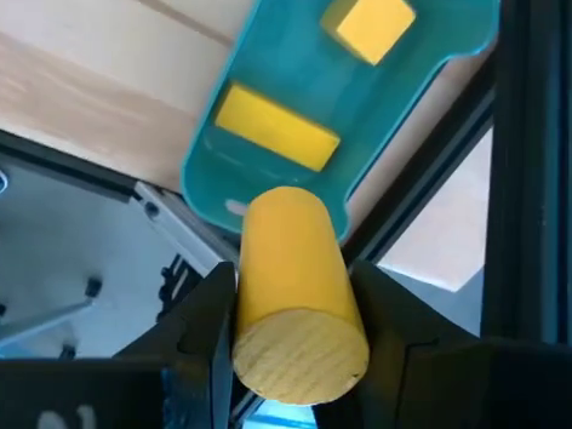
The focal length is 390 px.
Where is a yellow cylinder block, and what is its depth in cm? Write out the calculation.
Location: (297, 255)
Opposite edges: (238, 292), (355, 300)
Span in pixels = √((355 - 238)² + (300 - 292)²) = 117 px
Real span ≈ 2.6 cm
Distance = focal length · real span / span in pixels = 390 · 2.6 / 117 = 8.7 cm
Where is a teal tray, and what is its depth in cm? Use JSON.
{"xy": [250, 186], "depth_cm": 26.8}
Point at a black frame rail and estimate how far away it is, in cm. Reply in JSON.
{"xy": [528, 162], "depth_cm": 13.9}
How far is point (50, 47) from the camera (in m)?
0.216
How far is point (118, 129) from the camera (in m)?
0.247
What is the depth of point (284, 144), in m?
0.253
